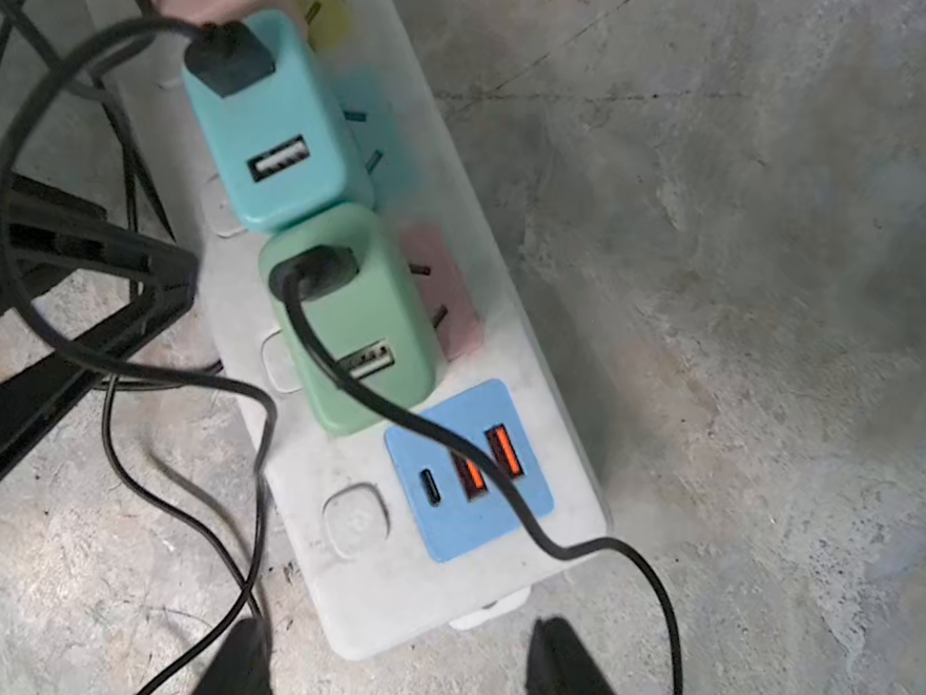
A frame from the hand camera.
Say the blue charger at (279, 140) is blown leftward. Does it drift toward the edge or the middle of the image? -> the edge
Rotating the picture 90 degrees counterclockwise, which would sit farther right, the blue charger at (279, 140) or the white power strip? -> the white power strip
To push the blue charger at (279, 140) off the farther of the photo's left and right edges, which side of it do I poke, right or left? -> left
